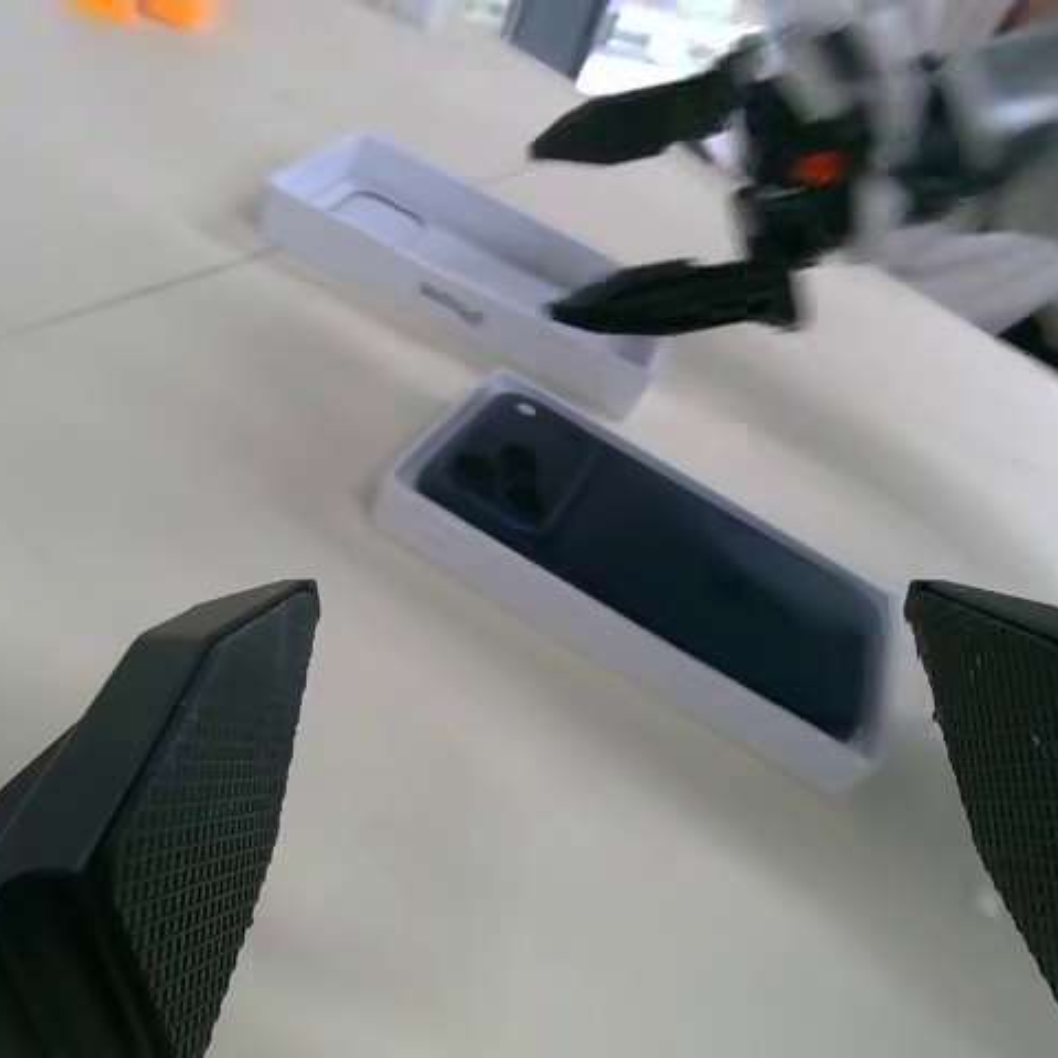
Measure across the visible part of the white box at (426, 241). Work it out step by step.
Actual size ≈ 17.8 cm
Opposite edges: (285, 170), (663, 361)
Apparent size = sqrt((663 - 285)^2 + (361 - 170)^2) = 424 px
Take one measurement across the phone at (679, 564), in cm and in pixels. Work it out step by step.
Actual size ≈ 15.7 cm
Opposite edges: (455, 438), (873, 674)
Apparent size = sqrt((873 - 455)^2 + (674 - 438)^2) = 480 px
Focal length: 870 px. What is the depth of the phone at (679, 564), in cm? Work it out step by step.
Depth = focal length * actual size / apparent size = 870 * 15.7 / 480 = 28.5 cm
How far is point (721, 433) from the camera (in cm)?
37.7
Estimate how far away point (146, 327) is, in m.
0.280
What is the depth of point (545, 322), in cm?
34.9
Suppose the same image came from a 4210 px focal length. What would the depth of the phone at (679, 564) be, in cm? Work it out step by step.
Depth = focal length * actual size / apparent size = 4210 * 15.7 / 480 = 137.7 cm
